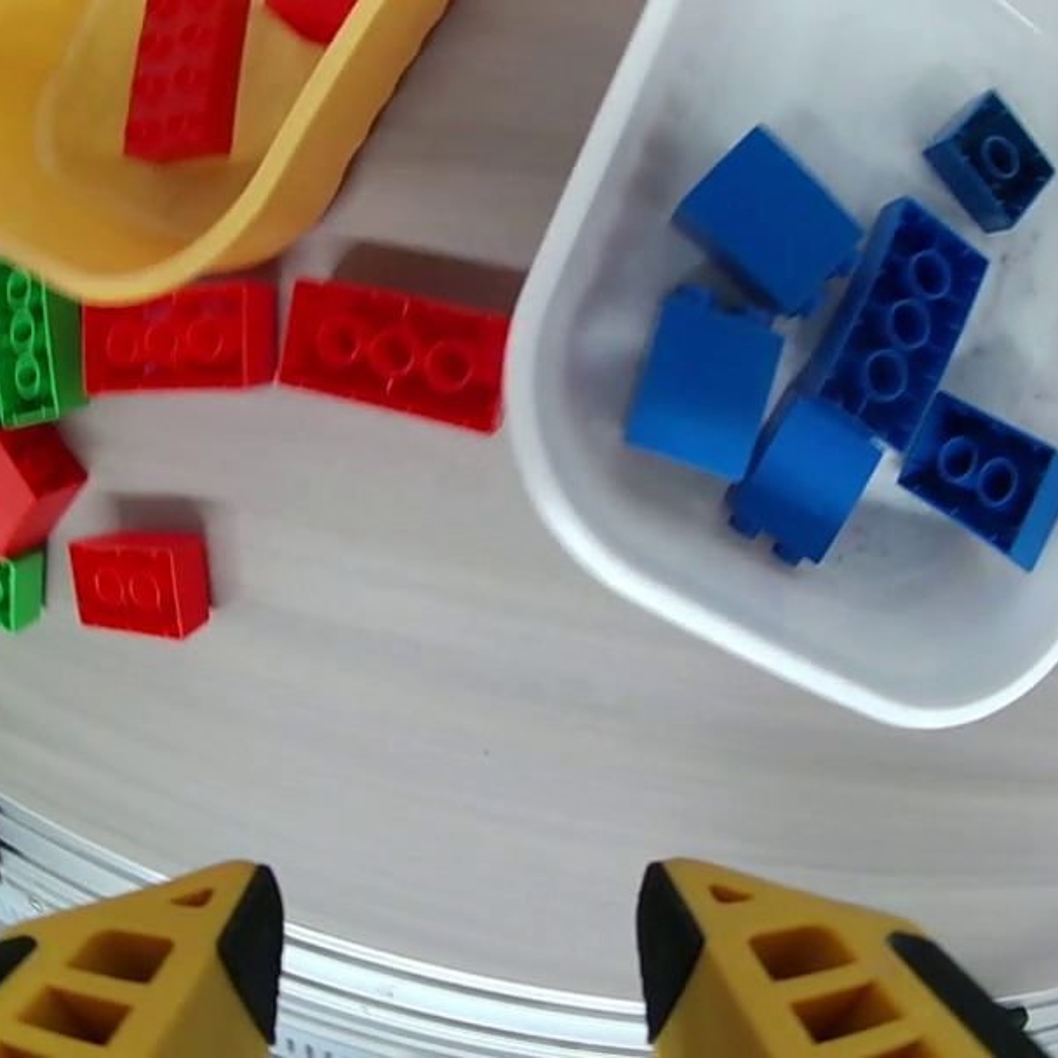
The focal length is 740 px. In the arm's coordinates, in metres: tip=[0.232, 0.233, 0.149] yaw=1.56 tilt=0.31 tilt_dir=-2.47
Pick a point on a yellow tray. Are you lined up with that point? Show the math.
Yellow tray: pixel (20, 162)
Where the gripper would land: (572, 593)
Error right in the image ≈ -0.189 m
Error up in the image ≈ 0.156 m
Image right, in the arm's axes = (cos(yaw), sin(yaw)) = (cos(1.56), sin(1.56)) = (0.011, 1.000)
Image up, in the arm's axes = (-sin(yaw), cos(yaw)) = (-1.000, 0.011)
Move = error right · image right + error up · image up = -0.189 · (0.011, 1.000) + 0.156 · (-1.000, 0.011) = (-0.158, -0.187) m
New position = tip + move = (0.232, 0.233) + (-0.158, -0.187) = (0.074, 0.046) m
Length of the move = √((-0.158)² + (-0.187)²) = 0.245 m
Lined up (within 0.02 m)? 0.245 ≥ 0.02, so no
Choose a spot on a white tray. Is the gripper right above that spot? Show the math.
White tray: pixel (914, 625)
Where the gripper would land: (572, 593)
Error right in the image ≈ 0.100 m
Error up in the image ≈ 0.003 m
Image right, in the arm's axes = (cos(yaw), sin(yaw)) = (cos(1.56), sin(1.56)) = (0.011, 1.000)
Image up, in the arm's axes = (-sin(yaw), cos(yaw)) = (-1.000, 0.011)
Move = error right · image right + error up · image up = 0.100 · (0.011, 1.000) + 0.003 · (-1.000, 0.011) = (-0.002, 0.100) m
New position = tip + move = (0.232, 0.233) + (-0.002, 0.100) = (0.230, 0.333) m
Length of the move = √((-0.002)² + 0.100²) = 0.100 m
Lined up (within 0.02 m)? 0.100 ≥ 0.02, so no
